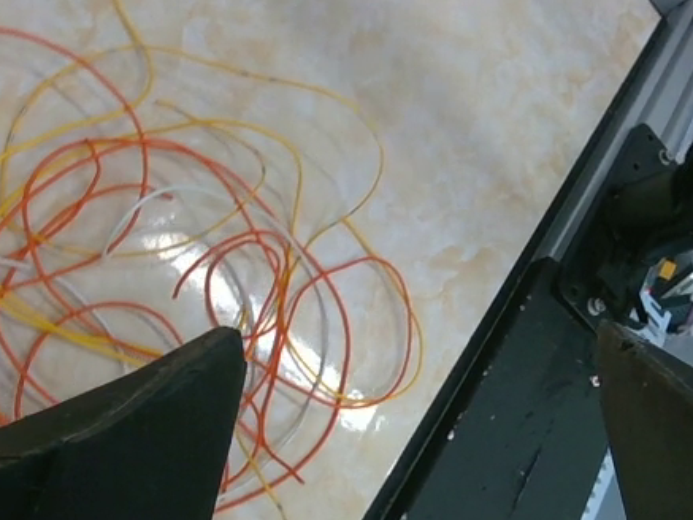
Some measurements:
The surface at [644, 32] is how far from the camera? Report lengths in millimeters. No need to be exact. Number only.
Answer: 550
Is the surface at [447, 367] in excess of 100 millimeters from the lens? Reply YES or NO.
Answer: YES
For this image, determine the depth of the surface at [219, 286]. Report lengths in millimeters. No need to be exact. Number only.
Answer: 315
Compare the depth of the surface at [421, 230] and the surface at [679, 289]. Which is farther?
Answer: surface at [679, 289]
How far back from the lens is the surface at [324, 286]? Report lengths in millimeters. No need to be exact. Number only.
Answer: 341
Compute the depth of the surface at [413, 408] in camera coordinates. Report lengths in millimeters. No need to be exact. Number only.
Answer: 352
